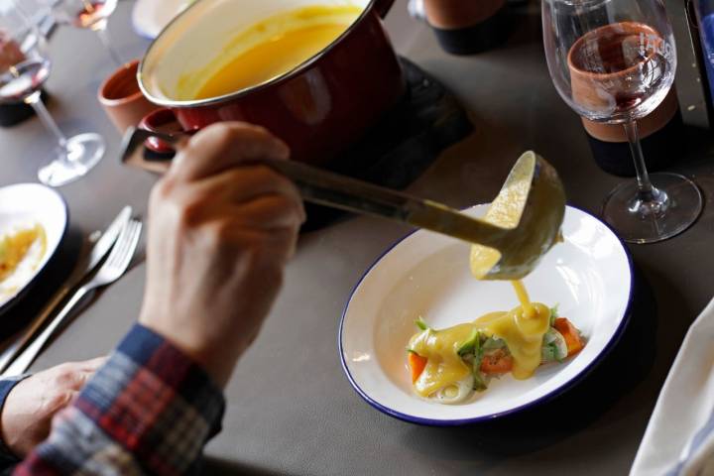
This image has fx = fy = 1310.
Looking through the camera, the white plate at pixel (x=467, y=298) is about 43.1 inches away.
Of the spot at pixel (x=535, y=115) and the blue rim of bowl at pixel (x=522, y=407), the more remote from the camera is the spot at pixel (x=535, y=115).
Going straight from the white plate at pixel (x=467, y=298) to the spot at pixel (x=115, y=90) covers 21.9 inches.
The ladle handle at pixel (x=363, y=196) appears at a camera distance of 32.4 inches.
The ladle handle at pixel (x=363, y=196) and the blue rim of bowl at pixel (x=522, y=407) are 8.6 inches apart.
